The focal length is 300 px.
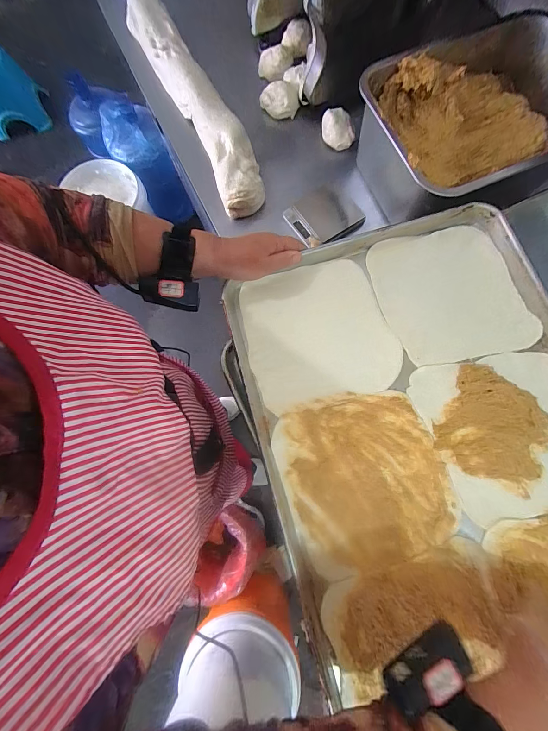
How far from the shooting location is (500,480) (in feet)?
1.195

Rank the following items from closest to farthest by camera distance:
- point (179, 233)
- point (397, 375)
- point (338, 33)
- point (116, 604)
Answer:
point (116, 604), point (179, 233), point (397, 375), point (338, 33)

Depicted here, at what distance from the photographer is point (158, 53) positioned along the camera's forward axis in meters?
0.596

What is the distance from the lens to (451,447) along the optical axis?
373mm

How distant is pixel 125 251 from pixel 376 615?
1.618 ft

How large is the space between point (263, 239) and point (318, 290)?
0.341ft

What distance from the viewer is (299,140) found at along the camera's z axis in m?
0.653

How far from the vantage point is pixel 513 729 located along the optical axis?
23.1 centimetres

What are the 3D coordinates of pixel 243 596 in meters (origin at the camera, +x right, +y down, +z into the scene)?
(-0.090, 0.704, 0.967)

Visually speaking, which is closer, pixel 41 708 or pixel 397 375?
pixel 41 708

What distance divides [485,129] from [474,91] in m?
0.078

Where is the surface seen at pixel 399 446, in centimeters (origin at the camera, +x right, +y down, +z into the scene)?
(15.6, 9.9, 37.8)

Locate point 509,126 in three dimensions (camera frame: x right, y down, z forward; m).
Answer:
(0.413, -0.418, 0.505)

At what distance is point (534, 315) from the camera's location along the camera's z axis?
0.394 metres

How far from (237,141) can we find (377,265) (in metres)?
0.384

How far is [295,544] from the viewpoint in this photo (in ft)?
1.210

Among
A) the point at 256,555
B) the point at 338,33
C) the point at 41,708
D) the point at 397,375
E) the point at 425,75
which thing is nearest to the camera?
the point at 41,708

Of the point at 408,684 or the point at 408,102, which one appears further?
the point at 408,102

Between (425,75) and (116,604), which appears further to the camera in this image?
(425,75)

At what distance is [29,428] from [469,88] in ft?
2.644

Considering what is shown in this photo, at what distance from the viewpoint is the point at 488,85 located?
0.523m

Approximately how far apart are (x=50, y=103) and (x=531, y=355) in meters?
2.376

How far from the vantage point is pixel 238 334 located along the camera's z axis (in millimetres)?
404
